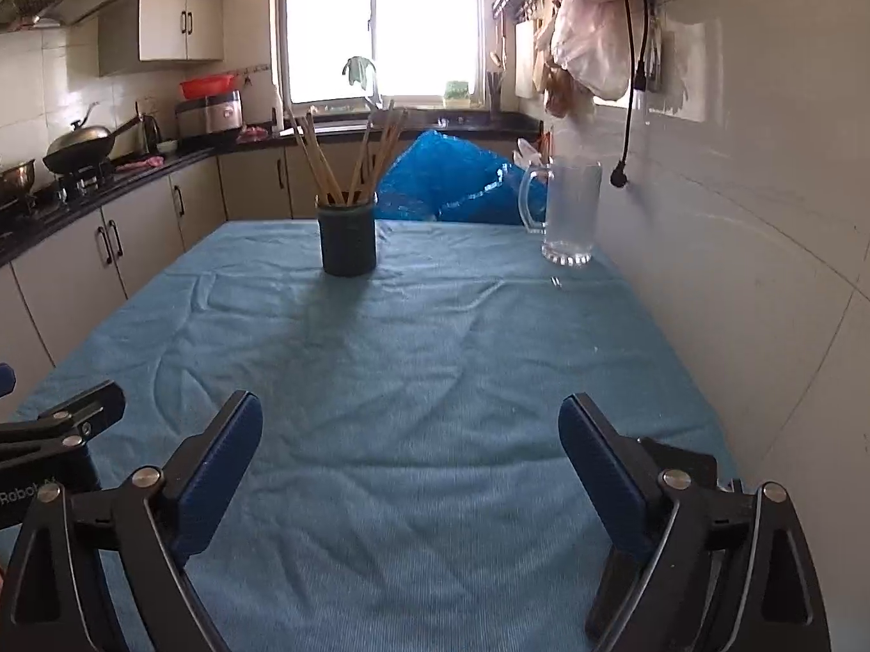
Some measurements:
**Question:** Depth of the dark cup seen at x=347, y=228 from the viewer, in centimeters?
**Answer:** Approx. 48.5 cm.

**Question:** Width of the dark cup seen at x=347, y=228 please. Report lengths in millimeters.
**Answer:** Approx. 71 mm.

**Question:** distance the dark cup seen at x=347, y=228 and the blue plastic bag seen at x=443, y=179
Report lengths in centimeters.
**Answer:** Approx. 50.4 cm.

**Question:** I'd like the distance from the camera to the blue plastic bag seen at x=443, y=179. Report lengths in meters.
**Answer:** Approx. 0.926 m.

